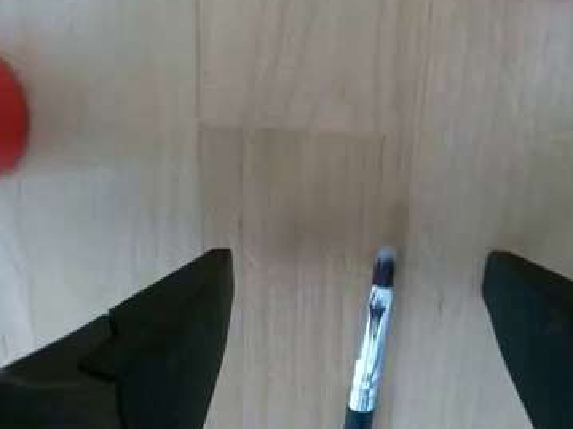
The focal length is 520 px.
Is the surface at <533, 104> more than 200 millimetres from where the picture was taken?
Nope.
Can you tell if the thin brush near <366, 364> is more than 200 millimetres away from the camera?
Nope.
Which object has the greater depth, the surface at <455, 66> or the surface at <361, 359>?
surface at <361, 359>
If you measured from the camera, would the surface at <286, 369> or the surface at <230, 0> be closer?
surface at <230, 0>
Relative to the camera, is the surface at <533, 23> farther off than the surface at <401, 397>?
Nope.
